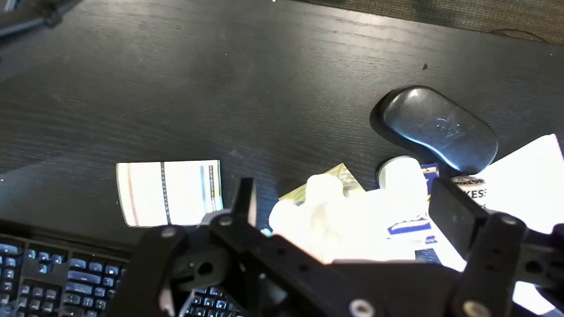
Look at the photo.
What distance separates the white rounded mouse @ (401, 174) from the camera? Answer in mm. about 457 mm
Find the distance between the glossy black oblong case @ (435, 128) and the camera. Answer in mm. about 425 mm
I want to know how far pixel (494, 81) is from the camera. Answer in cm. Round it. about 46 cm
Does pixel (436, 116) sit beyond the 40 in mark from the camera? nope
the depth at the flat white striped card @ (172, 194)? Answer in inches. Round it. about 19 in
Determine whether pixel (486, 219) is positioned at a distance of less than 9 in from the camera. yep
